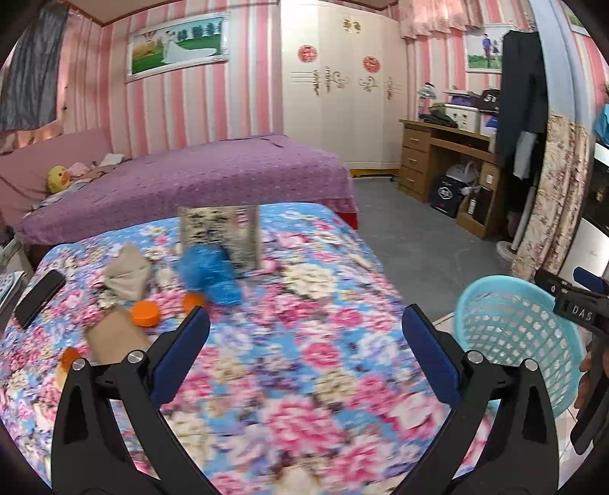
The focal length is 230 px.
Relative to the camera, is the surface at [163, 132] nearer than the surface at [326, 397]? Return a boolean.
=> false
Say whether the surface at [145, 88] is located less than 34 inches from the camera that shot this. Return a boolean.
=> false
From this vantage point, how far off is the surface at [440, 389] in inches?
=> 2.4
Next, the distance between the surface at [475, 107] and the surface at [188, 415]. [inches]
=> 93.9
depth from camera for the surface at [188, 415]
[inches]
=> 5.6
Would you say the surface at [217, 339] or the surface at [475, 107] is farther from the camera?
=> surface at [475, 107]
